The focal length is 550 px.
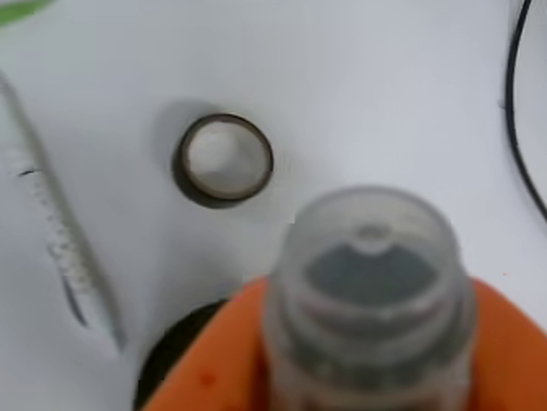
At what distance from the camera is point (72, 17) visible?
289mm

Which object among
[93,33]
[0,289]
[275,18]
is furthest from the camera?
[275,18]

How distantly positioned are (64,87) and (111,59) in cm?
2.7

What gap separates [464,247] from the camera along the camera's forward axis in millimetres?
344

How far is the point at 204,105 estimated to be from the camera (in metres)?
0.304

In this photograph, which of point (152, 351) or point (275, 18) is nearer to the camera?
point (152, 351)

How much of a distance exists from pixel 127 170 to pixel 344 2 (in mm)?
179

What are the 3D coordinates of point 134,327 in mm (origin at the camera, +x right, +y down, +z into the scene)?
(-61, 54, 269)

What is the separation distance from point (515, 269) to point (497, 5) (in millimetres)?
212

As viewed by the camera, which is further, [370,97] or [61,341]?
[370,97]

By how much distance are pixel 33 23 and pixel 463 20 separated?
284mm

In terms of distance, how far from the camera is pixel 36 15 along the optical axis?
284 mm

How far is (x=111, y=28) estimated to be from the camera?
29.5 centimetres

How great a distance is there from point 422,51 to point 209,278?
0.214 meters

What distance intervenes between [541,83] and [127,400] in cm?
36.0

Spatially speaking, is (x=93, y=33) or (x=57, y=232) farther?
(x=93, y=33)

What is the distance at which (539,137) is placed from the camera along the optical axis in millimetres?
395

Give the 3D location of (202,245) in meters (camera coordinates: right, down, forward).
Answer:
(-0.034, 0.019, 0.287)

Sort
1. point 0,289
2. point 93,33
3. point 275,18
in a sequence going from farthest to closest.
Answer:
1. point 275,18
2. point 93,33
3. point 0,289

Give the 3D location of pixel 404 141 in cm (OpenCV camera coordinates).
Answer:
(8.4, -4.1, 34.7)

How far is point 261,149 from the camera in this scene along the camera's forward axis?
29.2 centimetres

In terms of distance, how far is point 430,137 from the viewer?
0.355 meters

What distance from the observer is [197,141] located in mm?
298
